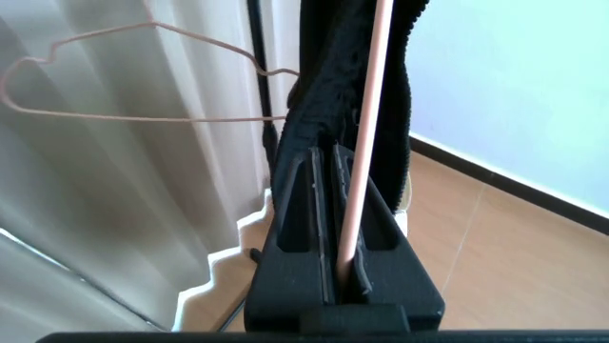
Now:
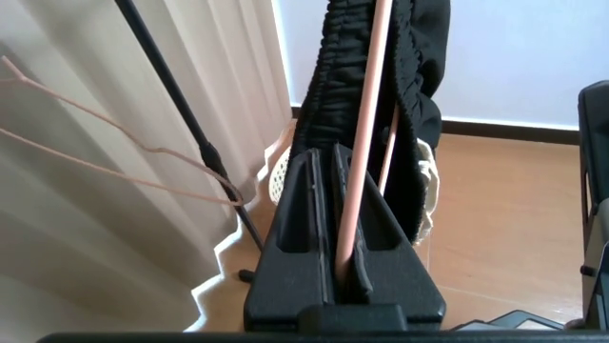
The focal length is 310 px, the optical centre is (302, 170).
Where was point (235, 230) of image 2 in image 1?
[260, 209]
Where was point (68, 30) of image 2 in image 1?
out of view
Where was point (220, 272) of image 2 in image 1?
[238, 245]
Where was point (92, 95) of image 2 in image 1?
[183, 52]
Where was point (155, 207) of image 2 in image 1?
[202, 168]
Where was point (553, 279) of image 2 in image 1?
out of view
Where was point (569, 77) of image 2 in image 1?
out of view
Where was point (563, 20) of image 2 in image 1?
out of view
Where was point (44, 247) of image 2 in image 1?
[103, 175]
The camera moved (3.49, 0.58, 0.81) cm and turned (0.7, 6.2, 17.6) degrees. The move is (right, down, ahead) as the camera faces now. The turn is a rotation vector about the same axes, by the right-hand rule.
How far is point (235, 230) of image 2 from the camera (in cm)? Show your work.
Same point in image 1: (260, 209)
Lens distortion: small
Without the rotation = (260, 209) rotated by (-0.7, -6.2, -17.6) degrees = (240, 230)
Disparity in x = 240 - 235 = 5 px, too small to triangulate
Depth ~ 117.0 cm
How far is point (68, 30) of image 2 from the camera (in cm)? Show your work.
Same point in image 1: out of view, so can't triangulate
Depth ~ 51.8 cm
